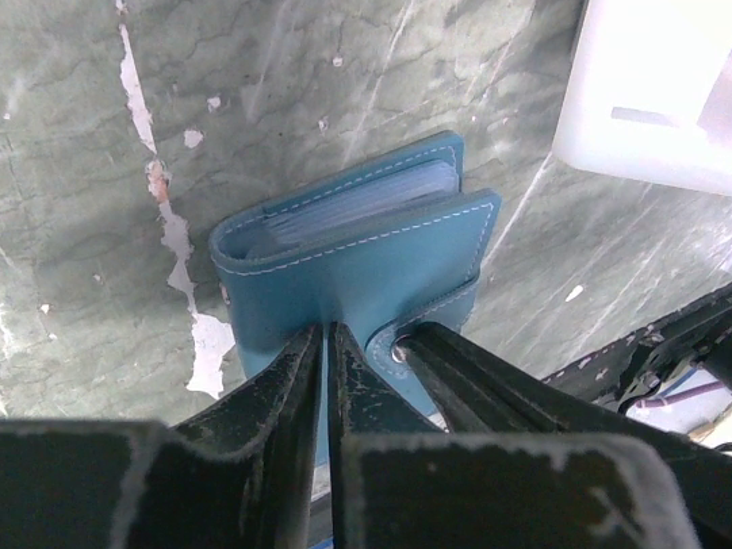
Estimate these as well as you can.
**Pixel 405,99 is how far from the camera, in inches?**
5.2 in

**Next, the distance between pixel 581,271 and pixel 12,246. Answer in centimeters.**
22.1 cm

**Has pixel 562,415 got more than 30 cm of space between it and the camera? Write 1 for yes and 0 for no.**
0

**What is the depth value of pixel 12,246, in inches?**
4.1 in

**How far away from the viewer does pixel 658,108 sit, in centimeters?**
11.9 cm

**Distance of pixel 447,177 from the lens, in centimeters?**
14.6 cm

